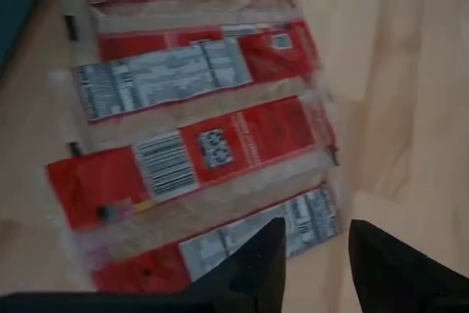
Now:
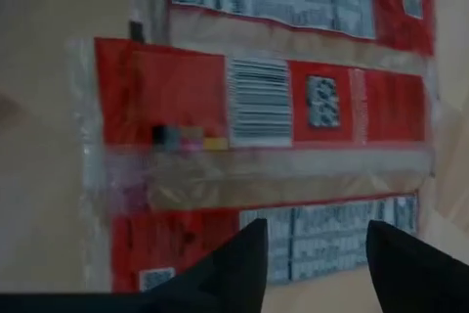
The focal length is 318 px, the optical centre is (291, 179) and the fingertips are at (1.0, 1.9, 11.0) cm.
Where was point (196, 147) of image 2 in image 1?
[131, 212]
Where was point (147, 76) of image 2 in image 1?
[82, 179]
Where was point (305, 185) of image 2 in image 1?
[222, 210]
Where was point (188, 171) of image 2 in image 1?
[131, 229]
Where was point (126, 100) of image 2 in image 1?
[75, 198]
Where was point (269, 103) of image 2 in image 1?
[173, 164]
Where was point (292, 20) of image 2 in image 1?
[180, 95]
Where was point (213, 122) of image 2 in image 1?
[137, 192]
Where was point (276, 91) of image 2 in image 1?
[175, 154]
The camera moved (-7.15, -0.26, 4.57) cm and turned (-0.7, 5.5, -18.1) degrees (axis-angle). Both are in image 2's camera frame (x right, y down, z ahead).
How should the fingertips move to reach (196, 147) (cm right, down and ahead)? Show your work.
In image 1: (131, 212)
Lens distortion: small
With the camera's turn undone = (131, 212) rotated by (0.7, -5.5, 18.1) degrees = (89, 151)
Shift in x = 89 - 196 = -107 px
Pixels from centre = 89 - 291 = -202 px
Depth = (focal length · move right - pixels from centre · move ahead) / shift = (318 · (-7.15) - (-202) · 4.57) / (-107) = (-2273.7 - (-923.14)) / (-107) = -1350.56 / (-107) = 12.6 cm
Right of the camera = (x - centre x) · depth / focal length = (196 - 291) · 12.6 / 318 = -3.8 cm
Down from the camera = (y - centre y) · depth / focal length = (147 - 179) · 12.6 / 318 = -1.3 cm
From the fingertips = (right, down, depth) - fingertips = (-3.8, -1.3, 12.6) - (1.0, 1.9, 11.0) = (-4.8, -3.2, 1.6) cm
Would closing now pinch that exact spot? no
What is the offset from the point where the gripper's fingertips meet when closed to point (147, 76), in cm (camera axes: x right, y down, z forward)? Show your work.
In image 1: (82, 179)
Lens distortion: small
With the camera's turn undone = (82, 179) rotated by (0.7, -5.5, 18.1) degrees = (47, 100)
Shift in x = 47 - 147 = -100 px
Pixels from centre = 47 - 291 = -244 px
Depth = (focal length · move right - pixels from centre · move ahead) / shift = (318 · (-7.15) - (-244) · 4.57) / (-100) = (-2273.7 - (-1115.08)) / (-100) = -1158.62 / (-100) = 11.6 cm
Right of the camera = (x - centre x) · depth / focal length = (147 - 291) · 11.6 / 318 = -5.3 cm
Down from the camera = (y - centre y) · depth / focal length = (76 - 179) · 11.6 / 318 = -3.8 cm
From the fingertips = (right, down, depth) - fingertips = (-5.3, -3.8, 11.6) - (1.0, 1.9, 11.0) = (-6.3, -5.7, 0.6) cm
Would closing now pinch that exact spot? no
